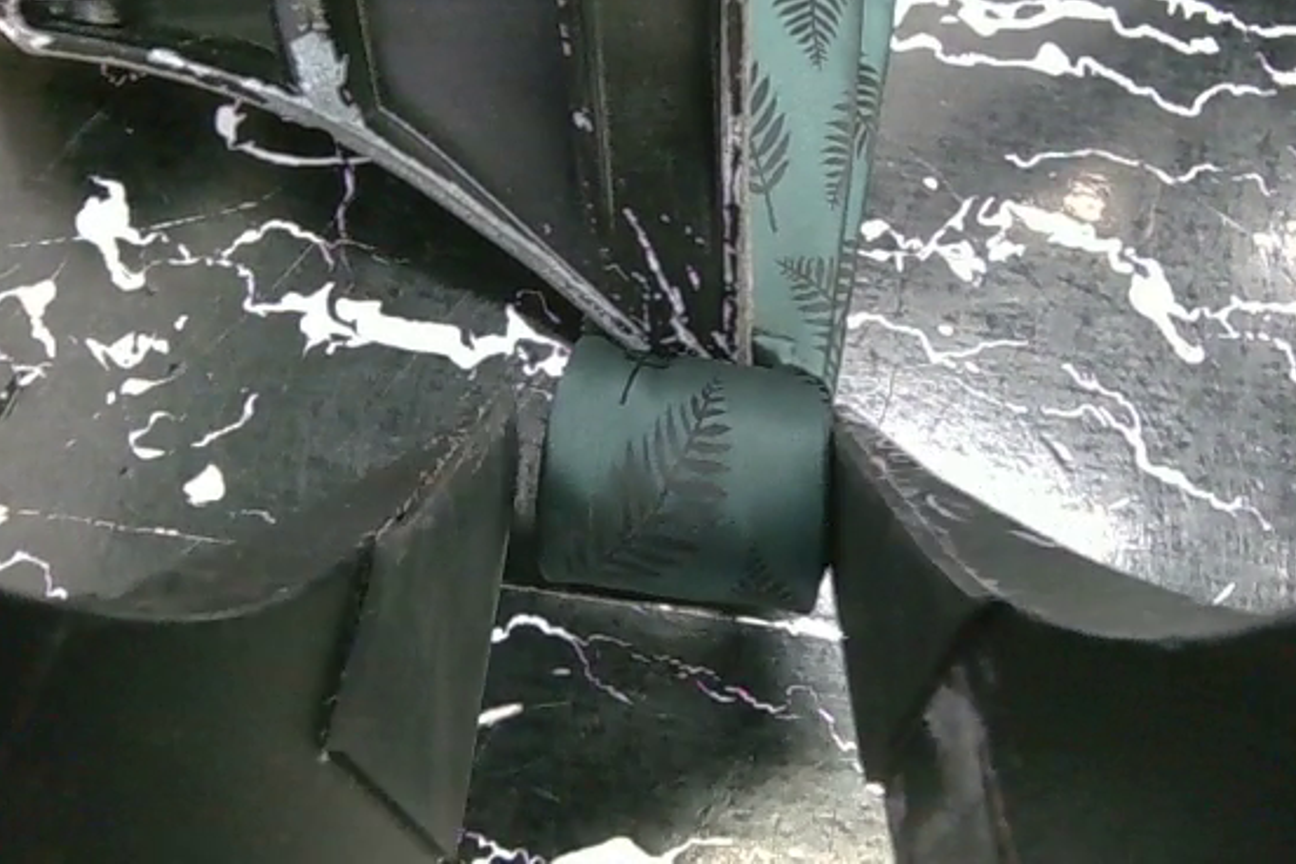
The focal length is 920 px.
Find the true width of the green fabric seen at x=686, y=466. No need to be exact.
4 centimeters

What's the depth to the green fabric seen at x=686, y=466? No need to be exact.
14 centimeters

